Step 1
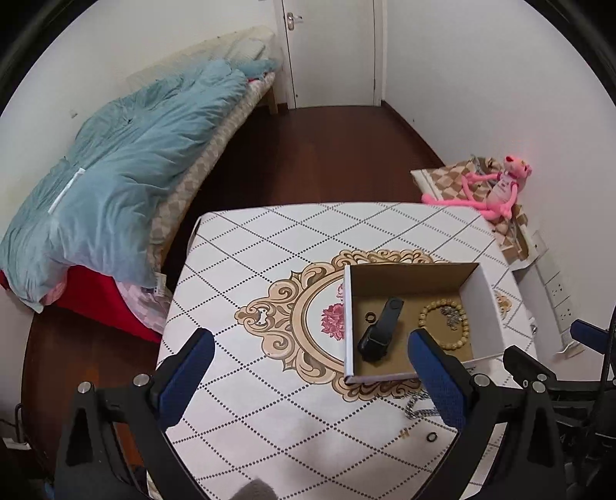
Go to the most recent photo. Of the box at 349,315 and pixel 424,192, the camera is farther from pixel 424,192.
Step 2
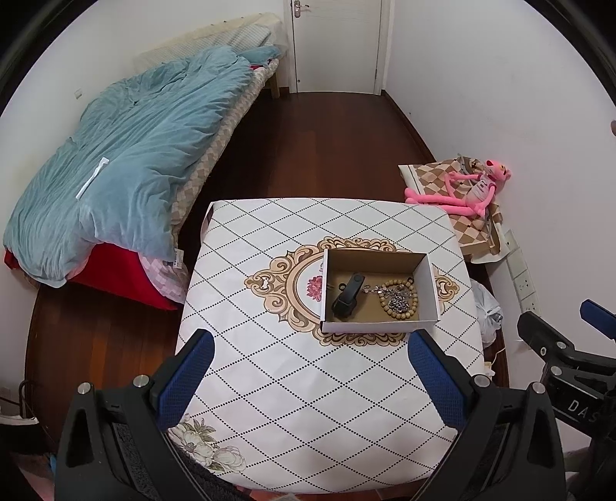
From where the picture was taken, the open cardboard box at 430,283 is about 35.5 centimetres away.
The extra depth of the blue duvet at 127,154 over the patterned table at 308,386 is 8.4 centimetres.
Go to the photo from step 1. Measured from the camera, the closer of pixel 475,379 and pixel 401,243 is pixel 475,379.
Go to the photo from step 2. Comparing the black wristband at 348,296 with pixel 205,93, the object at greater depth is pixel 205,93.
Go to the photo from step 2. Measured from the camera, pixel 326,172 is 127.5 centimetres away.
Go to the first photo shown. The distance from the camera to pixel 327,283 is 32.9 centimetres.
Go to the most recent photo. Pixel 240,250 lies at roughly 47.1 centimetres from the camera.
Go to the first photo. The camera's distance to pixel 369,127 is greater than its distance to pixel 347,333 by 144.2 centimetres.
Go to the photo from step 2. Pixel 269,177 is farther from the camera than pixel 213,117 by 58.7 centimetres.
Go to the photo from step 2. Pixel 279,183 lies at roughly 123.4 centimetres from the camera.
